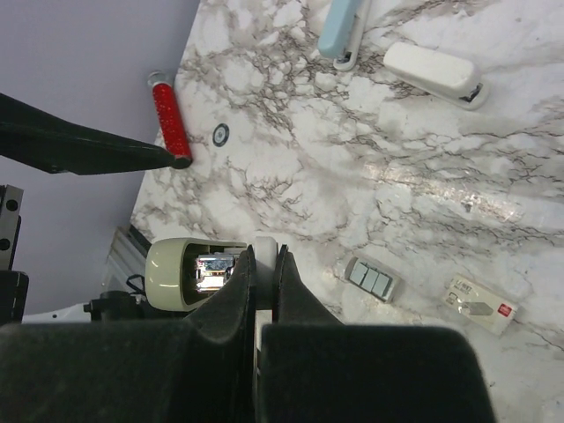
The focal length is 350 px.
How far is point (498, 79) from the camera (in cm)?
32.2
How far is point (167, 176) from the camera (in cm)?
67.4
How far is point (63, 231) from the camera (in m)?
0.700
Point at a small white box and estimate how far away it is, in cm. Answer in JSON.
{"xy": [471, 299], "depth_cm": 30.0}
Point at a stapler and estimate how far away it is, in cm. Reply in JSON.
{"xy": [344, 28], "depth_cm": 39.3}
